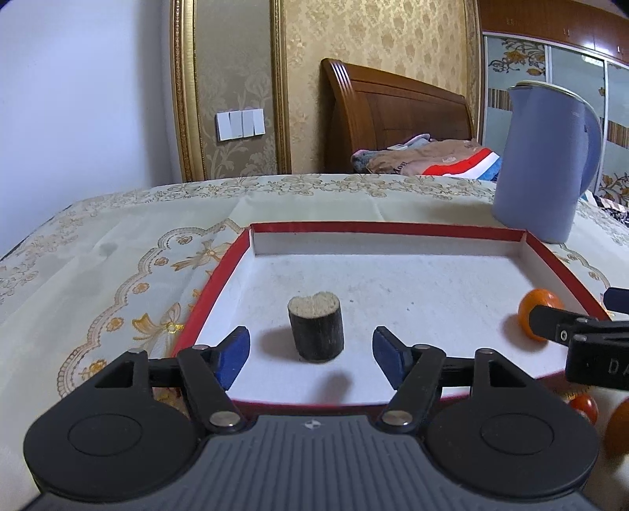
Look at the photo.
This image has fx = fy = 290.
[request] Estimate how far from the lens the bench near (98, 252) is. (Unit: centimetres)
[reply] Maybe 31.9 cm.
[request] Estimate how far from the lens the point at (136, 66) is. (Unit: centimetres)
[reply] Maybe 60.1 cm.
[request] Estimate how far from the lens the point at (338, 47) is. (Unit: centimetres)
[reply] Maybe 103.6 cm.
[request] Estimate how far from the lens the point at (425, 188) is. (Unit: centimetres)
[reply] Maybe 50.8 cm.
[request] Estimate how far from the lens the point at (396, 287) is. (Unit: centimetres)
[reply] Maybe 24.7 cm.
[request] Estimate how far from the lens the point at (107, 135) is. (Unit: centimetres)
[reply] Maybe 63.1 cm.
